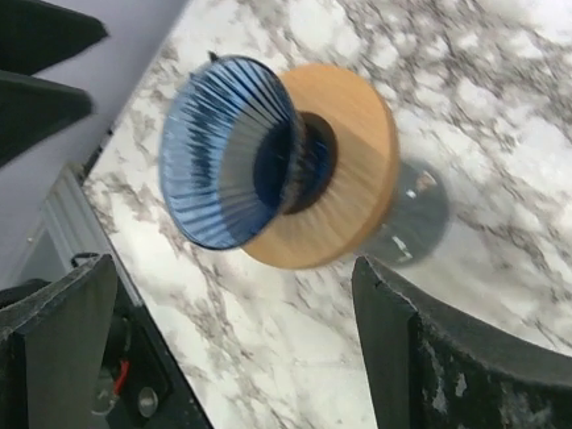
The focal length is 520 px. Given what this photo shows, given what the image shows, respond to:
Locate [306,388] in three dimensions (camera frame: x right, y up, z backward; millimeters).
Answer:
(16, -145, -435)

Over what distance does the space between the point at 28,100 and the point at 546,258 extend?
31.6cm

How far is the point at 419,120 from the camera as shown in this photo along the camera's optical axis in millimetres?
413

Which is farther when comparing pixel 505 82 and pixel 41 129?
pixel 505 82

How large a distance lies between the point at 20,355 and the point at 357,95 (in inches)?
8.93

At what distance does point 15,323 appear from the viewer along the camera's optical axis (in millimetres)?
94

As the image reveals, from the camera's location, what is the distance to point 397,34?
0.439 m

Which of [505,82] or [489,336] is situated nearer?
[489,336]

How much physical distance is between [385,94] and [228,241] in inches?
9.67

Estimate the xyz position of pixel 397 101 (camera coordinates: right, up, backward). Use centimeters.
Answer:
(9.1, 9.2, -42.8)

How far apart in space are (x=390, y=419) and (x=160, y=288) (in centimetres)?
48.6

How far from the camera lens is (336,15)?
481 millimetres

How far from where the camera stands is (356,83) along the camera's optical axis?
0.920 feet

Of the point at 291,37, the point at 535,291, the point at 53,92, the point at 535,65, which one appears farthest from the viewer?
the point at 291,37

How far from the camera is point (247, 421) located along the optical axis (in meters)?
0.466

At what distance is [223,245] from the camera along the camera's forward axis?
9.80 inches

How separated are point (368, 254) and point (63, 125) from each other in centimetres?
26.3

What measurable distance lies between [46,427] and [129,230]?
1.781 ft

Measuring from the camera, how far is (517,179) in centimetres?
36.2

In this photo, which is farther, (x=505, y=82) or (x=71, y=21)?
(x=505, y=82)

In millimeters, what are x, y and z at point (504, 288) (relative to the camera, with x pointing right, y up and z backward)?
(145, -50, -356)

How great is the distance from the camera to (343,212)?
0.271 m

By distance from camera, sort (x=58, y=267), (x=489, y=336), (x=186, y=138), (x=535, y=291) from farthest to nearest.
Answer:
(x=58, y=267), (x=535, y=291), (x=186, y=138), (x=489, y=336)
